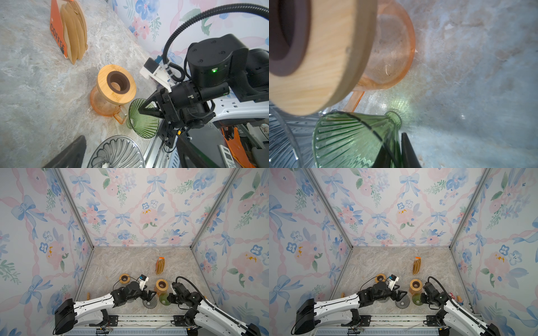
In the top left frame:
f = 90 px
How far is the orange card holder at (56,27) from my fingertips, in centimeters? Close to 35.1 cm.
